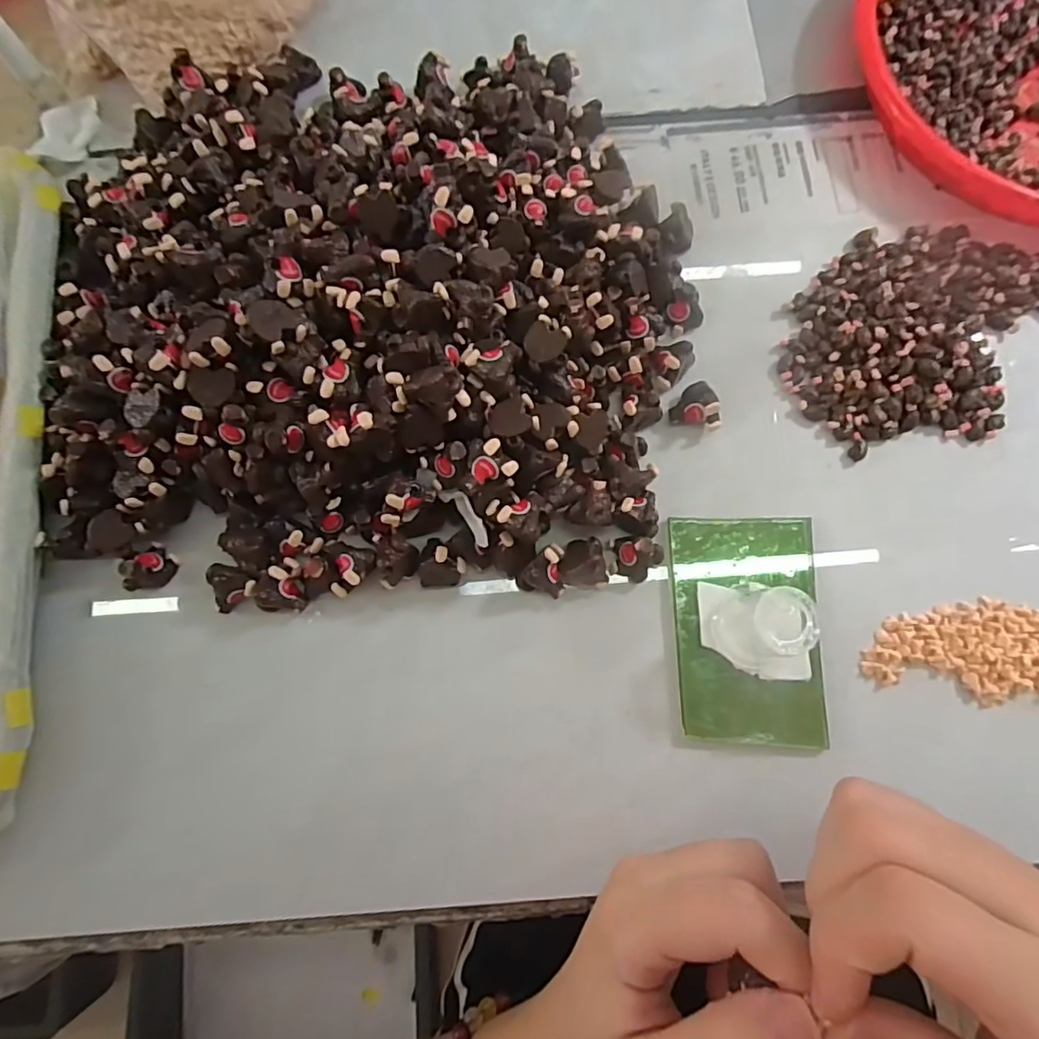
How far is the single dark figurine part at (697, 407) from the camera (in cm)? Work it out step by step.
Opposite edges: (667, 411), (720, 410)
Physical span ≈ 2.6 cm
Span in pixels = √((720 - 667)² + (411 - 410)²) = 53 px
Focal length ≈ 580 px
Depth = focal length · physical span / span in pixels = 580 · 2.6 / 53 = 28.5 cm
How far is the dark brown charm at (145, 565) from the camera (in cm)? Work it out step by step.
Opposite edges: (118, 568), (178, 568)
Physical span ≈ 2.8 cm
Span in pixels = 178 - 118 = 60 px
Depth = focal length · physical span / span in pixels = 580 · 2.8 / 60 = 27.1 cm
